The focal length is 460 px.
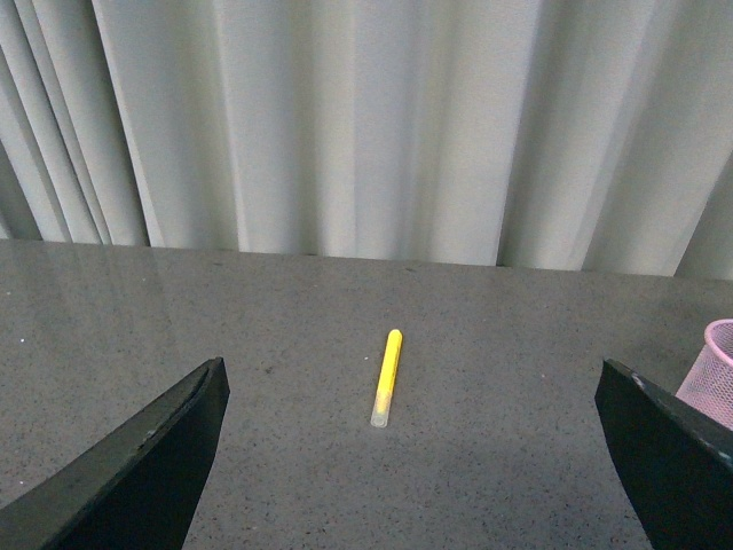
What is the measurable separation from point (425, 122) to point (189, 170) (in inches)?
13.58

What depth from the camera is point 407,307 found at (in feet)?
1.917

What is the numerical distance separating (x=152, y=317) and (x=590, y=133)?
1.932 feet

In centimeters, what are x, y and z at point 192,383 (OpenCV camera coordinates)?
(-3.3, 1.9, 8.7)

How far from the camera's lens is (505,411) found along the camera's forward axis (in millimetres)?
441

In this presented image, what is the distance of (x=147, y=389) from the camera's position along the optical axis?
0.451 meters

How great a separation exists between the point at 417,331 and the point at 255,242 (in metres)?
0.298

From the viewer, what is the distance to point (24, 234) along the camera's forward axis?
0.726m

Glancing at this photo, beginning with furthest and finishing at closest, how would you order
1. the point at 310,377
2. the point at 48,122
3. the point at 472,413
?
the point at 48,122, the point at 310,377, the point at 472,413

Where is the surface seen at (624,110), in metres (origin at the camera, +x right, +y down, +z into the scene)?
(0.320, -0.212, 0.561)

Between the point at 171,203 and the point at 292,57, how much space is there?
27.8 centimetres

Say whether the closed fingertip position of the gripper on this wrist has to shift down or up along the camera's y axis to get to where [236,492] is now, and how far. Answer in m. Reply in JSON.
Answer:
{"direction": "down", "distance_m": 0.145}

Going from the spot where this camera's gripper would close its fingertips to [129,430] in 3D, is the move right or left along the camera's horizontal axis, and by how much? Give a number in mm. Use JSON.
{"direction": "left", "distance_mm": 48}

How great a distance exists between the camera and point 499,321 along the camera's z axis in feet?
1.857

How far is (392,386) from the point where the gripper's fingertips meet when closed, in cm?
36.4

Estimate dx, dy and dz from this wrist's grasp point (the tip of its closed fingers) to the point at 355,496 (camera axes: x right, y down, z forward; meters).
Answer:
(-0.017, 0.148, 0.257)

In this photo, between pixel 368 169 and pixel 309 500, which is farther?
pixel 368 169

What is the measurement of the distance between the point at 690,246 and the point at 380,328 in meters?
0.500

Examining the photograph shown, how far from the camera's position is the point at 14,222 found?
71.5cm

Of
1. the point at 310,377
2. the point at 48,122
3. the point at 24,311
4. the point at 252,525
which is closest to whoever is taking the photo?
the point at 252,525

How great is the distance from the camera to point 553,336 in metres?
0.546

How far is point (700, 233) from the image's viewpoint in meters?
0.666

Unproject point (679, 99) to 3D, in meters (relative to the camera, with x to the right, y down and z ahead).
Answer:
(0.396, -0.231, 0.572)

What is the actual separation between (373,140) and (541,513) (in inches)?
17.89

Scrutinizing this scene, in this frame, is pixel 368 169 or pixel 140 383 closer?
pixel 140 383

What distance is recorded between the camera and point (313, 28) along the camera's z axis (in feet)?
1.779
